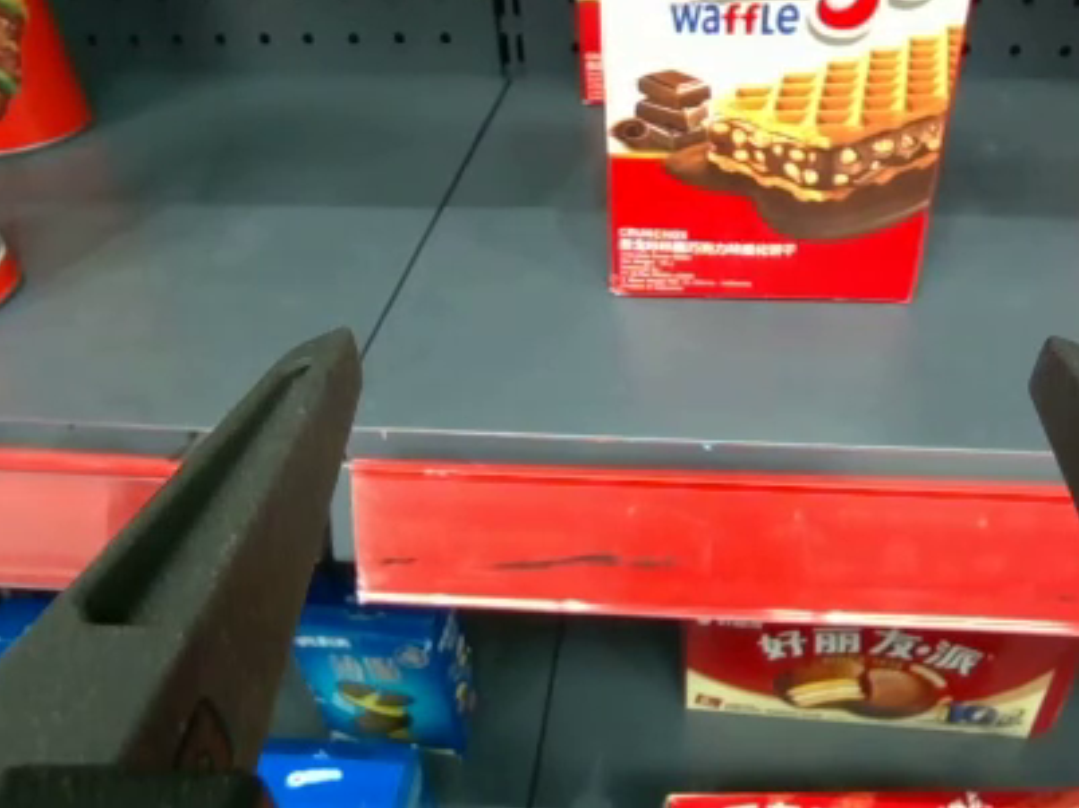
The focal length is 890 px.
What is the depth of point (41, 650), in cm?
7.1
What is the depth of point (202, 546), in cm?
8.4
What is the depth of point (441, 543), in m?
0.232
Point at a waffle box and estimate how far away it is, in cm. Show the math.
Position in the image: (785, 9)
Edge pixels: (607, 103), (951, 103)
Apparent size = 951 - 607 = 344 px
Actual size ~ 9.6 cm
Depth = focal length * actual size / apparent size = 890 * 9.6 / 344 = 24.8 cm
